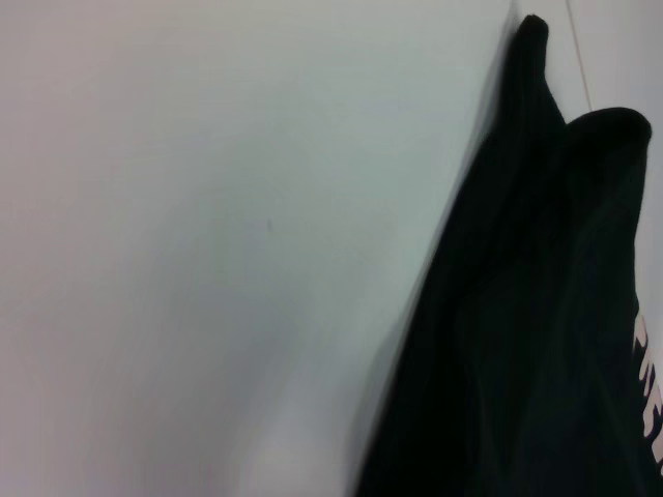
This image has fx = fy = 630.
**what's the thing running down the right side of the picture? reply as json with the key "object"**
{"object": "dark cloth"}

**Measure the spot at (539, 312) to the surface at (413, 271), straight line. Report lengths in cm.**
5.3 centimeters

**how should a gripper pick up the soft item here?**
pinch a raised fold gently and lift slowly so it doesn't slip out.

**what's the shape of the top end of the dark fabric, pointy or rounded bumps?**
two rounded bumps

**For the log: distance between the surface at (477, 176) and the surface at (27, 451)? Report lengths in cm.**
18.7 centimeters

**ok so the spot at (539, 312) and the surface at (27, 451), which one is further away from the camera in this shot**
the spot at (539, 312)

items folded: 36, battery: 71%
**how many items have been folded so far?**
36 items

